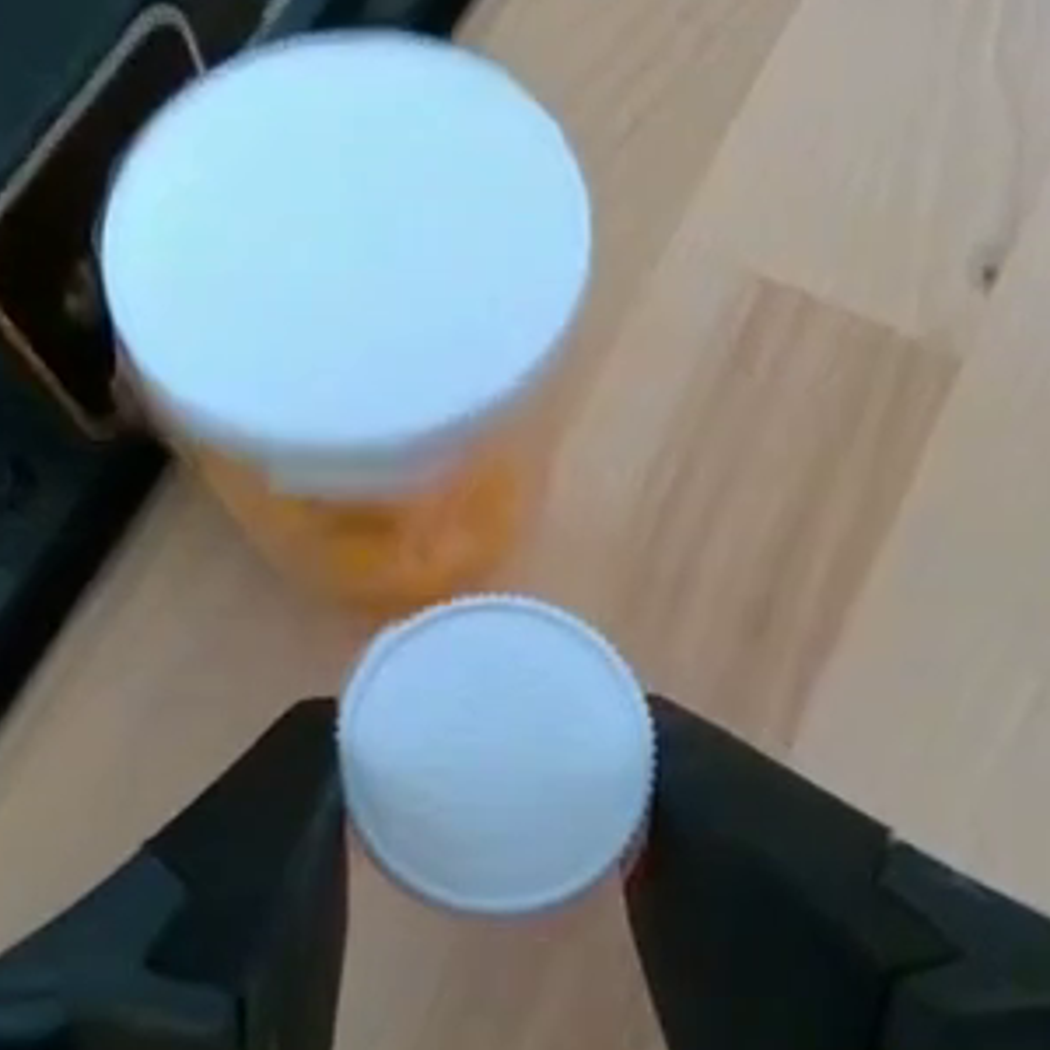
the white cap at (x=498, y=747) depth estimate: 0.092 m.
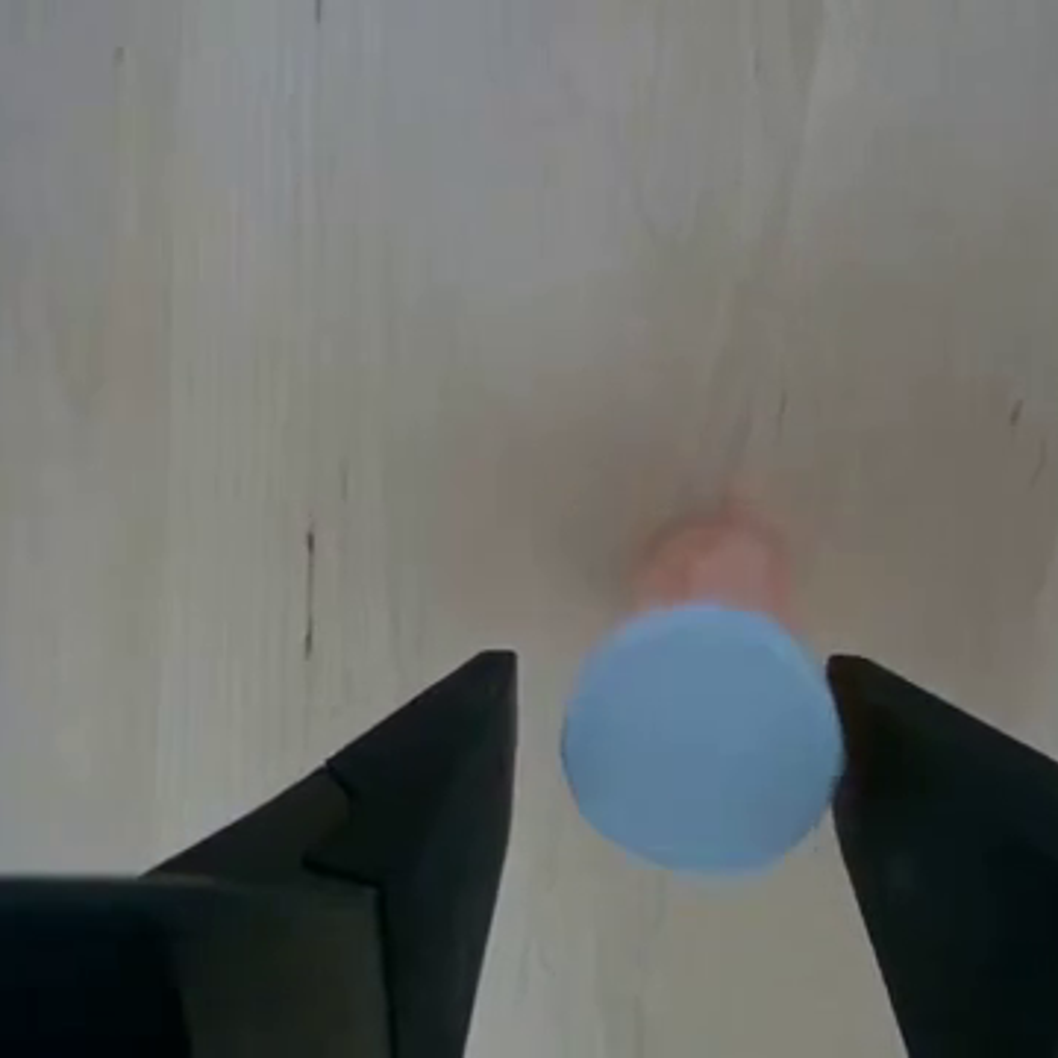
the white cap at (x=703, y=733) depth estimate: 0.090 m.
